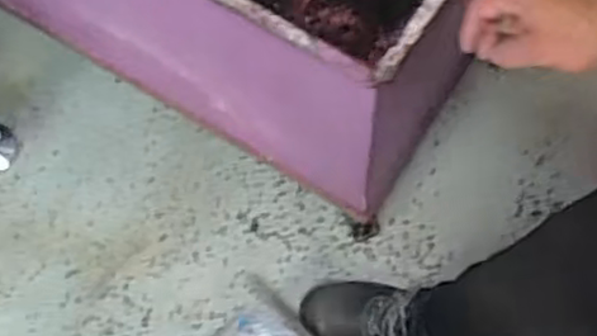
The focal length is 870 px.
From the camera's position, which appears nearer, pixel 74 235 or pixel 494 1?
pixel 494 1

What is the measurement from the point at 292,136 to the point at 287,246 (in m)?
0.332

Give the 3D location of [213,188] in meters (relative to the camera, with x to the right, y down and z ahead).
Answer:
(-0.150, 0.035, 1.578)

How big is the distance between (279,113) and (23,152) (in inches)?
24.30

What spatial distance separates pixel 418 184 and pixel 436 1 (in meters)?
0.676

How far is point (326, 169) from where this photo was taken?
4.189 ft

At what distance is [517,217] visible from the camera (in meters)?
1.525

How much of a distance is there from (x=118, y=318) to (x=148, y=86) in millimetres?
397

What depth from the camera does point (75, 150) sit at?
1615mm

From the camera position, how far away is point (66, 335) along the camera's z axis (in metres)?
1.524

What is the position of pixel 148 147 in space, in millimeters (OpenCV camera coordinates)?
(-267, -38, 1600)

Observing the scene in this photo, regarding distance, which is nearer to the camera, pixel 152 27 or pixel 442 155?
pixel 152 27

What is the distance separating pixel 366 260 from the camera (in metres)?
1.519

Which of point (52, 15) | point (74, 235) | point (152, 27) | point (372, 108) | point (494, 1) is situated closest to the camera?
point (494, 1)

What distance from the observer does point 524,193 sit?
1.542 meters

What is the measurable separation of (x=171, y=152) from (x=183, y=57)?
360 mm

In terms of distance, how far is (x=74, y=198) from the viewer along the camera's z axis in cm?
158.7

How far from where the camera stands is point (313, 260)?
5.016 feet

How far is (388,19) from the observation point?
1.499 meters

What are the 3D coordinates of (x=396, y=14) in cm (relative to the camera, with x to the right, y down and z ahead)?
(17.0, -26.7, 149.6)

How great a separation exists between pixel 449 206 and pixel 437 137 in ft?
0.405

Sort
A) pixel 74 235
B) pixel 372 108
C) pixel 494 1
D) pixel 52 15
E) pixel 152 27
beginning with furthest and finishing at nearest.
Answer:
pixel 74 235, pixel 52 15, pixel 152 27, pixel 372 108, pixel 494 1

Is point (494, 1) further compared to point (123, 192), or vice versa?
point (123, 192)
